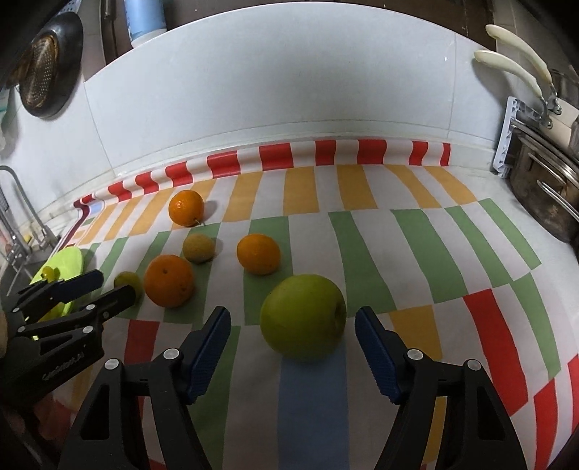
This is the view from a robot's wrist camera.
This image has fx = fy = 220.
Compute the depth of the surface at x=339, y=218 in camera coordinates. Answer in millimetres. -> 215 millimetres
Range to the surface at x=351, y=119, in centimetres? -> 27.1 centimetres
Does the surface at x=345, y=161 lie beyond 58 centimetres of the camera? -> Nope
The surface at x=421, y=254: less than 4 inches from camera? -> Nope
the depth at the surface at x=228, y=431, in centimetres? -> 9.4 centimetres
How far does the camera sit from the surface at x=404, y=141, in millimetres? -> 268 millimetres
